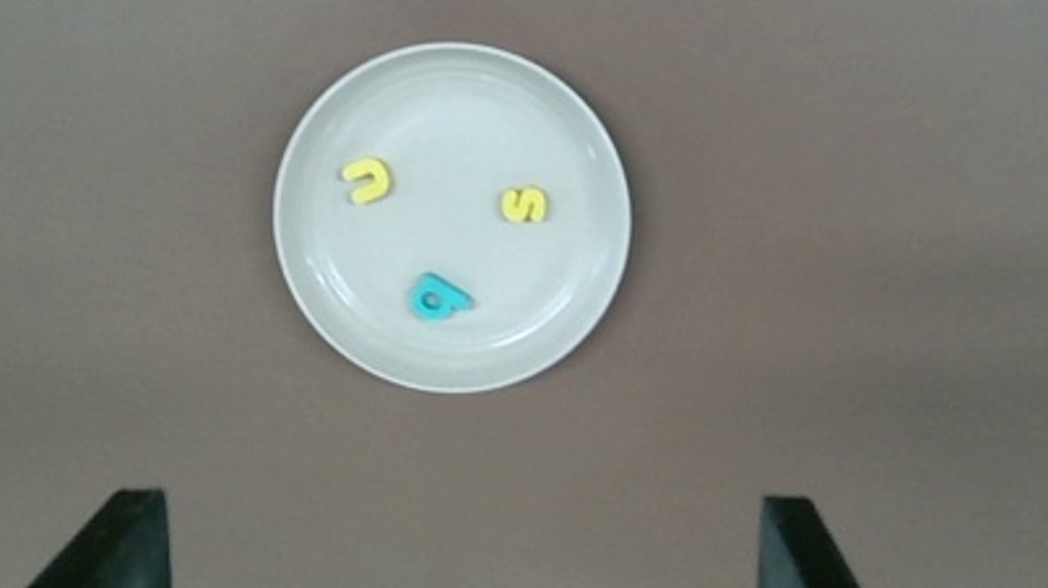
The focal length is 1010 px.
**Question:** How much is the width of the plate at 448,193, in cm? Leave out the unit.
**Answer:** 20

